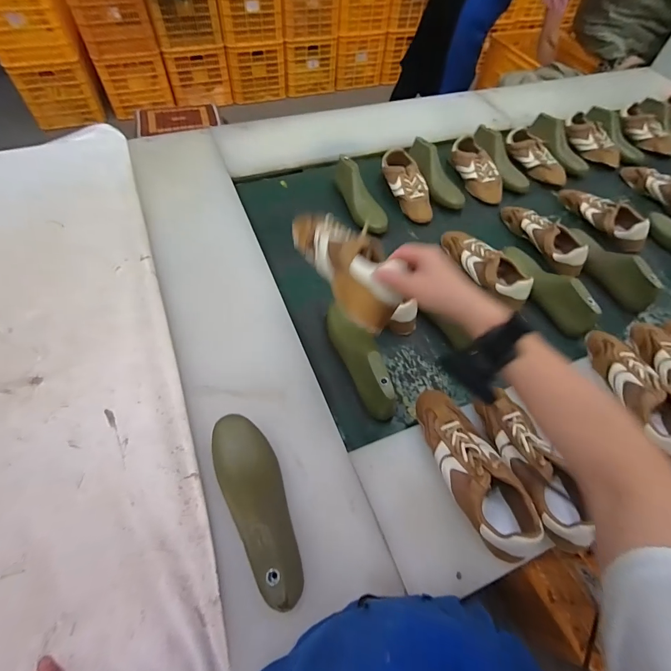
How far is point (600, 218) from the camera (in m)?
0.972
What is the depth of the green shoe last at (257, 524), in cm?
50.7
